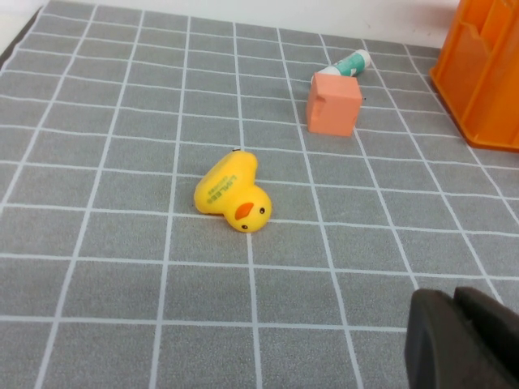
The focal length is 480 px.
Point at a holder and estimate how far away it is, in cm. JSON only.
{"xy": [486, 73], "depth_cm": 40.4}
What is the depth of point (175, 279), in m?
0.274
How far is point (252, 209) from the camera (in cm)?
29.8
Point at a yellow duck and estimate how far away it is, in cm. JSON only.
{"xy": [233, 195], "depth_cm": 29.7}
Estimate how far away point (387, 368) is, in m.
0.248
